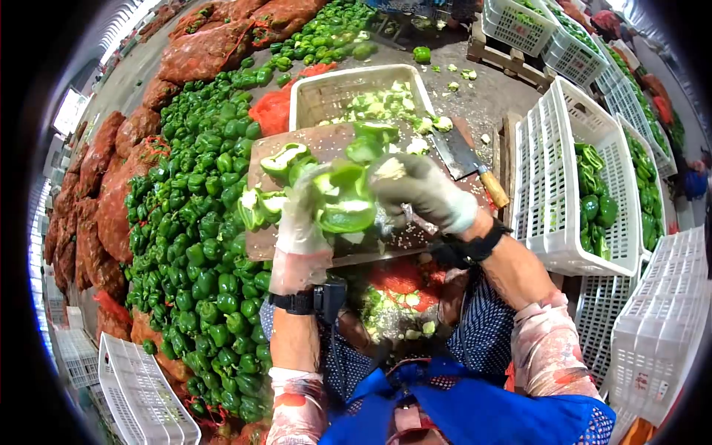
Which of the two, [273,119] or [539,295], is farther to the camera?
[273,119]

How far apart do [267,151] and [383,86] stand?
38.8cm

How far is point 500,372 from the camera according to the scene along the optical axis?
1.029 feet

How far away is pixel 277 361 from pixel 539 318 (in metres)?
0.366

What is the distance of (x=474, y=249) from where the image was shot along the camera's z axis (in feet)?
0.861

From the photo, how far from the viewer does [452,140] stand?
0.464 m

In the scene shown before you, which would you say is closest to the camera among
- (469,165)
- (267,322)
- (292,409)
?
(292,409)

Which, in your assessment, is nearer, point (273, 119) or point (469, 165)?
point (469, 165)

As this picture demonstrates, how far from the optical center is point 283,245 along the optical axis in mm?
261

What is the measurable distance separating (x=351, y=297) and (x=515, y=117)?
87.1cm

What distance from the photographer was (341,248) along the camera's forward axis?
443 millimetres

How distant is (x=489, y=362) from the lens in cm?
31.9

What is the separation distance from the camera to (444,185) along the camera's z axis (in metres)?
0.234

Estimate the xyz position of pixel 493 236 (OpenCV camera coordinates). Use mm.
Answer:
(140, 8, 247)

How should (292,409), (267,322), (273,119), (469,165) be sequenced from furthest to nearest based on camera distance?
(273,119) → (469,165) → (267,322) → (292,409)

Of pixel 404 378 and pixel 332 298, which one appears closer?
pixel 332 298

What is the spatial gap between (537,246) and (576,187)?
18.4 centimetres

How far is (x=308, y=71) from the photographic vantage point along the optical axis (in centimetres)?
83.7

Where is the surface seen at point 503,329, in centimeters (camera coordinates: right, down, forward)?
(21.3, 16.5, 31.1)

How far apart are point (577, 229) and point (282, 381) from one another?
22.20 inches

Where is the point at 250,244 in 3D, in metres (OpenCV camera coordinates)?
(-0.271, 0.032, 0.440)

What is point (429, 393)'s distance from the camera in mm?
214

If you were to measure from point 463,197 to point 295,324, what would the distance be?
270 millimetres
